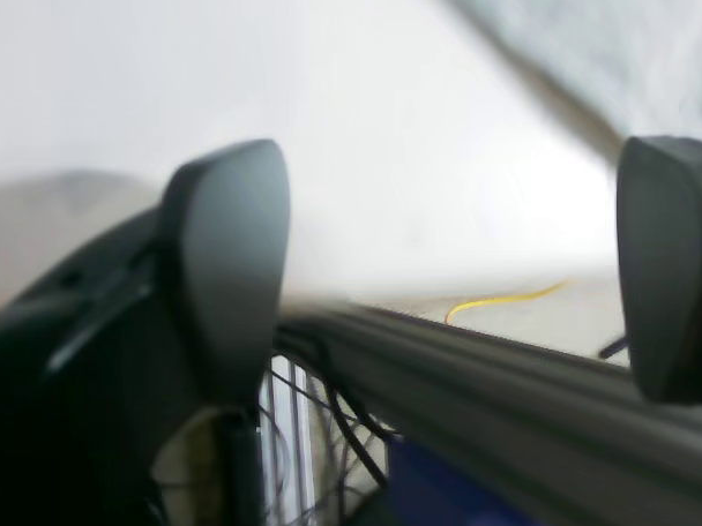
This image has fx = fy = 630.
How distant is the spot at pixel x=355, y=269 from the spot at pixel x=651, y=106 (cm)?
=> 10.8 centimeters
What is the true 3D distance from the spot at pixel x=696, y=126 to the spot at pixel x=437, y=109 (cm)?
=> 9.5 centimeters
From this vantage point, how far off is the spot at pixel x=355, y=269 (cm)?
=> 15.1 centimeters
